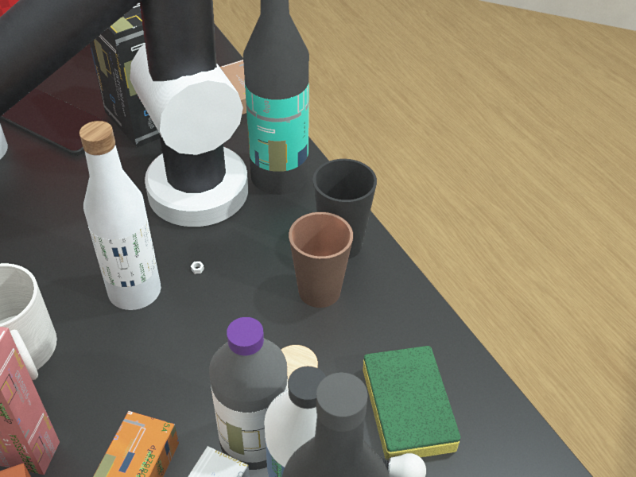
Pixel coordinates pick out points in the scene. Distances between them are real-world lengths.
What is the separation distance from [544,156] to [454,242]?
50.5 cm

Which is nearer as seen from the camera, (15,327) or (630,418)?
(15,327)

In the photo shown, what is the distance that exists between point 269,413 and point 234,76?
2.100 feet

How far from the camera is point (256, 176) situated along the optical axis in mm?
1007

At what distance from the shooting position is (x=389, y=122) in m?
2.605

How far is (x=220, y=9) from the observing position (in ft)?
10.081

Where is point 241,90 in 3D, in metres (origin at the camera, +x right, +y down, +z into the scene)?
(-0.110, -0.212, 1.121)

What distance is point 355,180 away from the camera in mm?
914

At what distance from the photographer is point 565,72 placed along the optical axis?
2.814 metres

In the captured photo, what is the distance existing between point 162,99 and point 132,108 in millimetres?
203

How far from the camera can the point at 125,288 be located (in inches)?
33.63

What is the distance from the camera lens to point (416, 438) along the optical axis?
29.38 inches

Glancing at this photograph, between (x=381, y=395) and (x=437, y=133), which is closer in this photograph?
(x=381, y=395)

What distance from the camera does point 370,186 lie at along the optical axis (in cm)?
89.7

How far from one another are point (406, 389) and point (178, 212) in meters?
0.357

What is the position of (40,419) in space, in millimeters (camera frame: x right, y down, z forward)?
(-253, 165, 716)

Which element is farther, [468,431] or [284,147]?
[284,147]

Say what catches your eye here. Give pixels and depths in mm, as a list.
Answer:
- mug (31, 321): 783 mm
- cup (317, 270): 829 mm
